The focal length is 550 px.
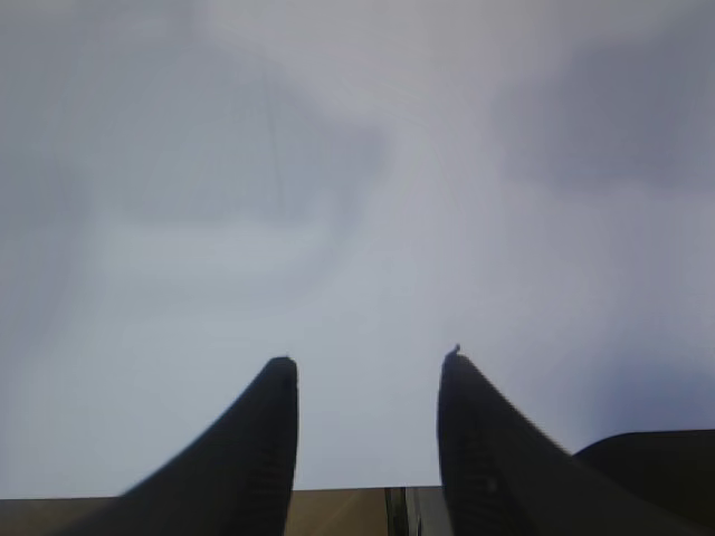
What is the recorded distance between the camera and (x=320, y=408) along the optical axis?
0.269m

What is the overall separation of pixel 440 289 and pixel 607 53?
126 mm

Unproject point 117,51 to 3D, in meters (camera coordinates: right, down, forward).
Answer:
(-0.106, -0.088, 0.246)

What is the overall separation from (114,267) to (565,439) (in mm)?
231

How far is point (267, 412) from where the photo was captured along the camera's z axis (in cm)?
9.2

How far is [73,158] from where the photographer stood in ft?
0.833

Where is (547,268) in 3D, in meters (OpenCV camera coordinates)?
(0.088, 0.009, 0.255)

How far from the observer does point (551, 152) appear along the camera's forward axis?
24.7 cm

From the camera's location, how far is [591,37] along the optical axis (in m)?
0.239

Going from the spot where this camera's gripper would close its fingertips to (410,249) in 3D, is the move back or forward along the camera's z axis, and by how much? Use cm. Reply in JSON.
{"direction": "forward", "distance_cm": 13.5}

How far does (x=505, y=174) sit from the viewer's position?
249mm

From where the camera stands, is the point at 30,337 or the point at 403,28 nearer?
the point at 403,28

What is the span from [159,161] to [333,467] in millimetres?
169

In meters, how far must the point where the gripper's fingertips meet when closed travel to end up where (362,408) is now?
0.155

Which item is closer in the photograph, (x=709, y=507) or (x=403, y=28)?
(x=403, y=28)

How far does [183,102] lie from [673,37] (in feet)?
0.705

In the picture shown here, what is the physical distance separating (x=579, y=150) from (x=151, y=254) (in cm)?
20.2

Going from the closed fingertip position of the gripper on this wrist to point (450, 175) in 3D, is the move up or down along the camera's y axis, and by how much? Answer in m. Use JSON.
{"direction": "up", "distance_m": 0.065}

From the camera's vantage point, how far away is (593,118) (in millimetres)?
244

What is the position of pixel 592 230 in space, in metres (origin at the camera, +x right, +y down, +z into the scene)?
(0.107, -0.009, 0.252)

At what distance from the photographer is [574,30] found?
238 mm

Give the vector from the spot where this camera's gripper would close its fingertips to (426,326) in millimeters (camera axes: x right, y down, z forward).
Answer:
(30, 5, 141)

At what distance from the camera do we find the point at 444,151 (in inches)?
9.77

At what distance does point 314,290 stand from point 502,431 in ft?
0.588
